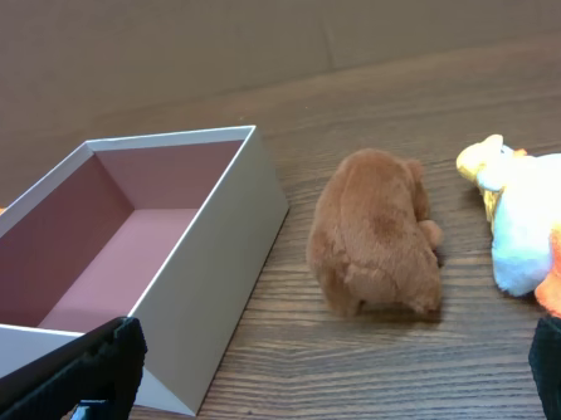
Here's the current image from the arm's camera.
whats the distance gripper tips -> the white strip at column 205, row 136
About 0.29 m from the white strip at column 205, row 136.
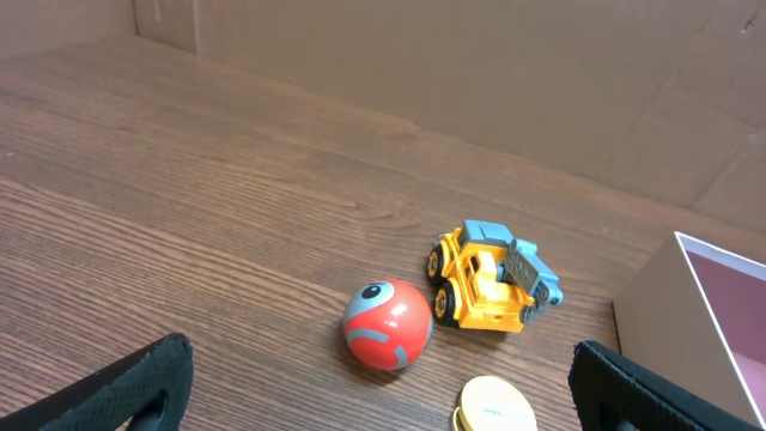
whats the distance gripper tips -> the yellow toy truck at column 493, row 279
About 0.20 m from the yellow toy truck at column 493, row 279.
